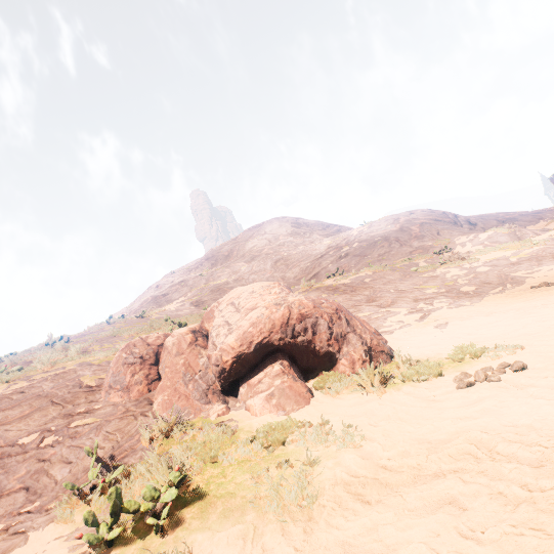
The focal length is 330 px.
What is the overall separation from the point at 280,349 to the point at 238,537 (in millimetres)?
3389

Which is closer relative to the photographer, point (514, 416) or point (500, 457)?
point (500, 457)

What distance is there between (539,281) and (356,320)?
786 cm

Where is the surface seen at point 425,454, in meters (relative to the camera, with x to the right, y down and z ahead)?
(1.35, 1.61, 3.02)

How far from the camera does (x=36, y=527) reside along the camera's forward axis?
3.75 m

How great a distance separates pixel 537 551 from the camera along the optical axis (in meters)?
1.67

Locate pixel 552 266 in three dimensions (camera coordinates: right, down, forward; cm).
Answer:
(988, -37, 1175)

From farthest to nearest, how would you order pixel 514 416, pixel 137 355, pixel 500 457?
pixel 137 355, pixel 514 416, pixel 500 457

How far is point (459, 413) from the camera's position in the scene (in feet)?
11.5

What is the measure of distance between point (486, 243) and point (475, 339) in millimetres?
15516

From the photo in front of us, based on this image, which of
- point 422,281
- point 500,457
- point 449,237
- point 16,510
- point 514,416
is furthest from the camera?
point 449,237

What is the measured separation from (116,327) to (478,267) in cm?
1652

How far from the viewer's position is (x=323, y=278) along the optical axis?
77.1ft

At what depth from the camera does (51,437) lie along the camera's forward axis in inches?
211

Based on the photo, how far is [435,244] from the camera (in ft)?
71.4

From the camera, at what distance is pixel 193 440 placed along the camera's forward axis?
4609 millimetres

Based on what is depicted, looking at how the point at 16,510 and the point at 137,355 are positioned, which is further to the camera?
the point at 137,355

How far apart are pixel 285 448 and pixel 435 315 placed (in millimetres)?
6183

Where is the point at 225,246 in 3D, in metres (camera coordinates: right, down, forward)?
(-7.16, -4.32, 45.81)

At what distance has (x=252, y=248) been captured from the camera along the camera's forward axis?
128 feet

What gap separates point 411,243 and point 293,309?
1981 cm

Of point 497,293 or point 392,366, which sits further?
point 497,293

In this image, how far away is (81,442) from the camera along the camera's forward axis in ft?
17.0
